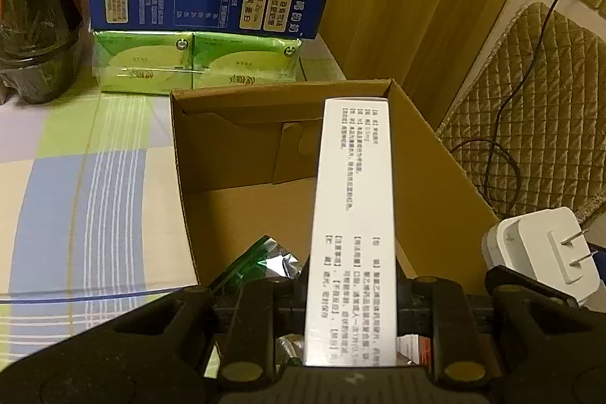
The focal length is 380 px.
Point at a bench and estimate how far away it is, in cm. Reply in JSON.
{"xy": [56, 193], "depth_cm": 30.0}
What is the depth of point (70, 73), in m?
0.38
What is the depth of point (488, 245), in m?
0.19
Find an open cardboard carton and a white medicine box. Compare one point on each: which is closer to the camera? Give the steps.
Open cardboard carton: pixel (444, 172), depth ≈ 31.3 cm
White medicine box: pixel (352, 223), depth ≈ 10.9 cm
Compare the depths: 10.9 < 31.3
Closer to the camera: white medicine box
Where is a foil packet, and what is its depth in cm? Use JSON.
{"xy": [265, 259], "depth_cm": 27.9}
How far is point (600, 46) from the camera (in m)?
0.57
